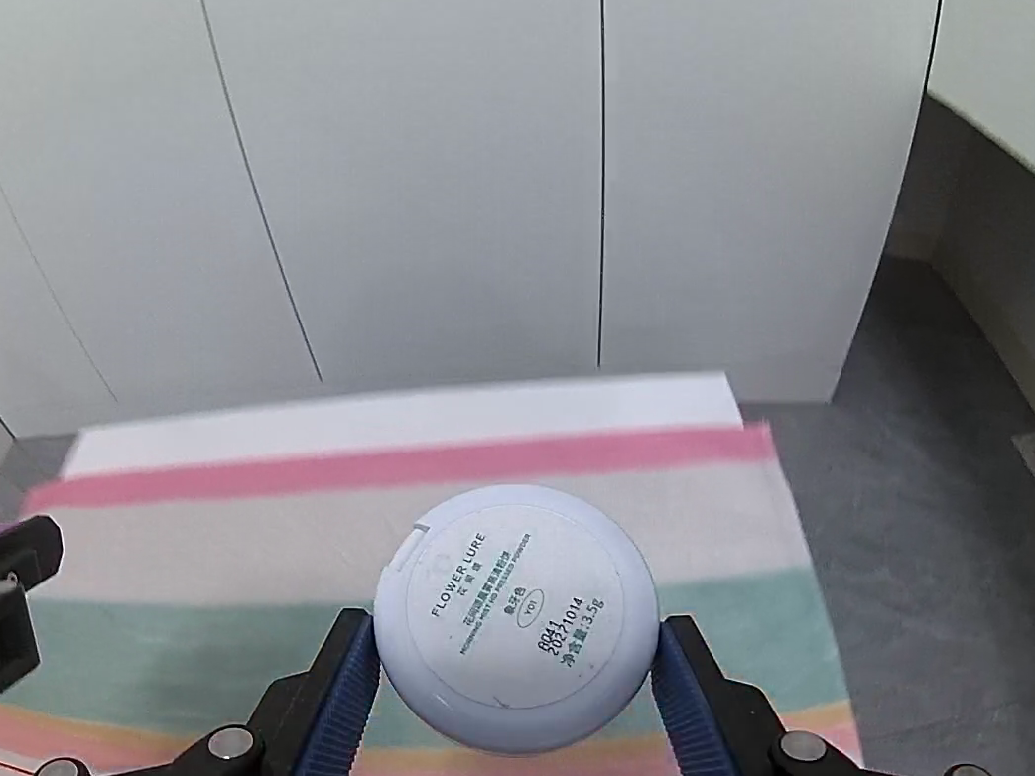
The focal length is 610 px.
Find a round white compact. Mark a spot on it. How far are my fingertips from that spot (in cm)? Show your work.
Where the fingertips would meet: pixel (515, 639), depth ~ 12.9 cm
Round white compact: pixel (515, 606), depth ~ 10.7 cm
Forward = object depth - fingertip depth = 10.7 - 12.9 = -2.2 cm
Right of the fingertips ~ 0.0 cm
Down from the fingertips ~ -1.2 cm
Distance = sqrt(forward**2 + right**2 + down**2) = sqrt((-2.2)**2 + 0.0**2 + (-1.2)**2) = 2.5 cm
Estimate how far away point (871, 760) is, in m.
0.619
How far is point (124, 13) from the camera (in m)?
0.481
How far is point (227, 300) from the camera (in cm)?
85.7
